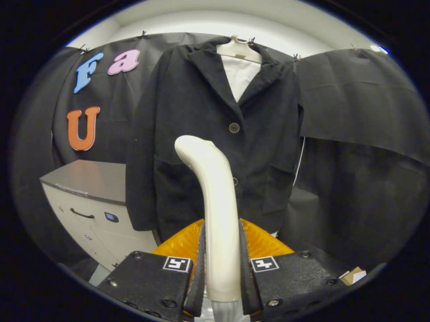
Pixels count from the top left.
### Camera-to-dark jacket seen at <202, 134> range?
0.284 meters.

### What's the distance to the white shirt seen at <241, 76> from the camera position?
0.289 meters.

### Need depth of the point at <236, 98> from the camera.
0.295 meters.

